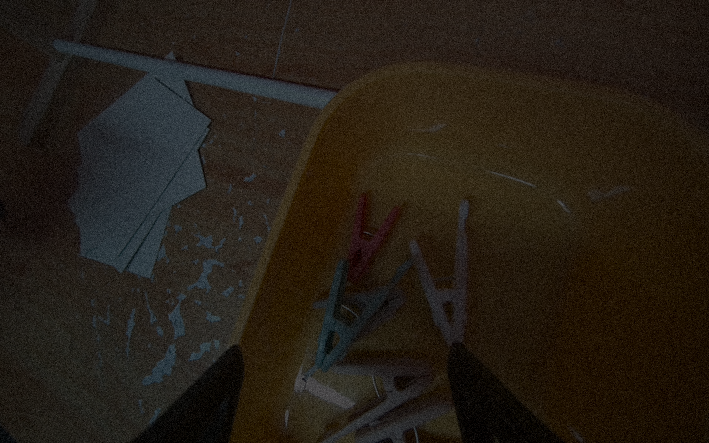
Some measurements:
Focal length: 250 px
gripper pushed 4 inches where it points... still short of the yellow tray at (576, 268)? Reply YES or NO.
NO.
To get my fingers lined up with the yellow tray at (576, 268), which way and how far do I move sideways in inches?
right by 4.9
